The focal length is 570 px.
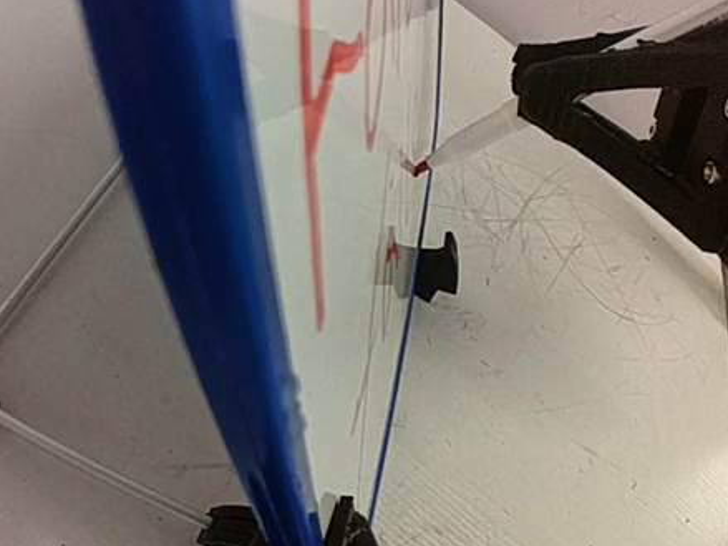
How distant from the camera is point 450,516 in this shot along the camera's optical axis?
22.2cm

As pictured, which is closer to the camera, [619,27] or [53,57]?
[53,57]

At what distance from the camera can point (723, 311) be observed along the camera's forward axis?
0.516m

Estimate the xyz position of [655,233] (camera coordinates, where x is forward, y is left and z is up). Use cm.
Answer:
(52.8, -30.0, 3.8)

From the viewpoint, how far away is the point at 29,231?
20.0 cm

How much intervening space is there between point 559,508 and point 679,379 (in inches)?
7.75

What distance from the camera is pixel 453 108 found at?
0.448 m

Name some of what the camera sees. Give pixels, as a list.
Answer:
- marker (473, 136)

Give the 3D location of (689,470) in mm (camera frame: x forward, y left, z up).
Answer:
(324, -221, -133)

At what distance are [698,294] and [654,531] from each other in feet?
1.010

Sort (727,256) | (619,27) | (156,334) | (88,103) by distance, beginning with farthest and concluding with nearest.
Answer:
(619,27), (88,103), (156,334), (727,256)

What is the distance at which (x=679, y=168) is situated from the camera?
15.3 centimetres

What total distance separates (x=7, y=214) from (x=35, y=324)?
0.053 meters

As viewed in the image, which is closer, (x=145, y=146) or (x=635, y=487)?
(x=145, y=146)

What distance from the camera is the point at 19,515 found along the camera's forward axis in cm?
14.2

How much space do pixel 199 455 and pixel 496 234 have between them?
0.812 ft

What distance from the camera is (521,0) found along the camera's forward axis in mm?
643

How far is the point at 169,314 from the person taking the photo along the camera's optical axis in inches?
8.41
